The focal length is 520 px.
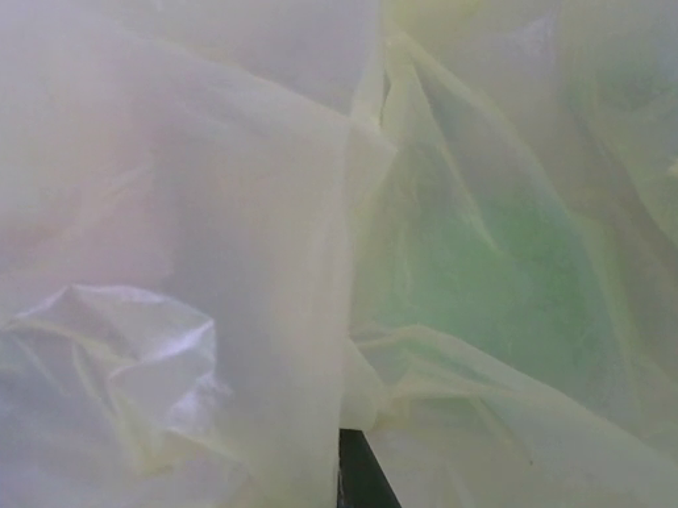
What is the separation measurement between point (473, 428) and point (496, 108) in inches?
5.24

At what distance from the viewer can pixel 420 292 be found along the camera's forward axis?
20.8cm

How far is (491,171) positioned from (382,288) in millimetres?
67

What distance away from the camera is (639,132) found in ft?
0.652

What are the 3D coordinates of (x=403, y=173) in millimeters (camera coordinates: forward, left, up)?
(225, -28, 35)

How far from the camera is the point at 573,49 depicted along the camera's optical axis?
0.216 m

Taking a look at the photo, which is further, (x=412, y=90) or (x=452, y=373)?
(x=412, y=90)

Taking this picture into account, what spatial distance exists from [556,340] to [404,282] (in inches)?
2.37

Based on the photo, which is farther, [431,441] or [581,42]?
[581,42]

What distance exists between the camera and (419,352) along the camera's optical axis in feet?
0.650

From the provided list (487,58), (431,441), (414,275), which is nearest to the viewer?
(431,441)

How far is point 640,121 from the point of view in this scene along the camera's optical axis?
199 millimetres

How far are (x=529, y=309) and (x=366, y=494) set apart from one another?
147 mm

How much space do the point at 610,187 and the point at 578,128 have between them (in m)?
0.028

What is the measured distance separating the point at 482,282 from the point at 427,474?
0.075m

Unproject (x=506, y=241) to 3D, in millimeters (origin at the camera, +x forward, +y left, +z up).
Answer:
(207, -66, 5)

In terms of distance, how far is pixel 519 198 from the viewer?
209mm

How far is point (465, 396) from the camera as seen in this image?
0.622 ft

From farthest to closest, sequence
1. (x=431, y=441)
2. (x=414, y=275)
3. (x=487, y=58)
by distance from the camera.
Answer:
1. (x=487, y=58)
2. (x=414, y=275)
3. (x=431, y=441)

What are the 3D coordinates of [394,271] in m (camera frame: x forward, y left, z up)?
(0.211, -0.022, -0.007)

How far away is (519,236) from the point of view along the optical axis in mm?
206

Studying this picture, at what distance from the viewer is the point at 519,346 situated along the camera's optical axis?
0.647 feet

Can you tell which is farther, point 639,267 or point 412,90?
point 412,90
